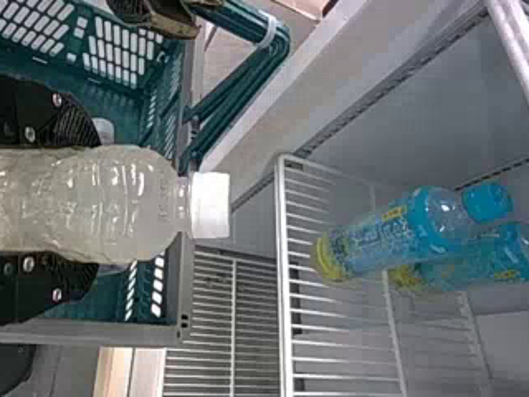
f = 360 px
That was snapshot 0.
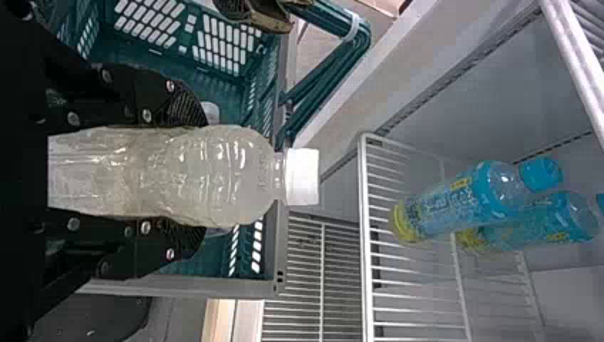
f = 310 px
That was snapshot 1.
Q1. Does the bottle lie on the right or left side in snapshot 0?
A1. Right.

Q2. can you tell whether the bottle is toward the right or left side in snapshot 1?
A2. Right.

